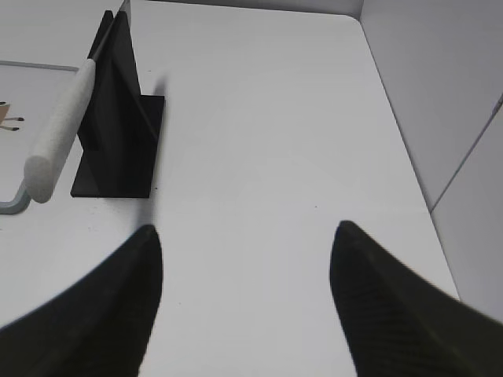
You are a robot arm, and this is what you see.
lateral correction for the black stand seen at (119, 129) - Left
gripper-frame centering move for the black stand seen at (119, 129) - Left: 12.5 cm; down: 4.8 cm
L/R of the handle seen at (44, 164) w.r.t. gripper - Left
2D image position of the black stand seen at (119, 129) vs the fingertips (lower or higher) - Higher
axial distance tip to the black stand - 27.8 cm
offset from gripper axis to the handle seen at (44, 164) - Left: 12.6 cm; down: 2.2 cm
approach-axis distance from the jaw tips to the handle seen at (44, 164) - 12.7 cm
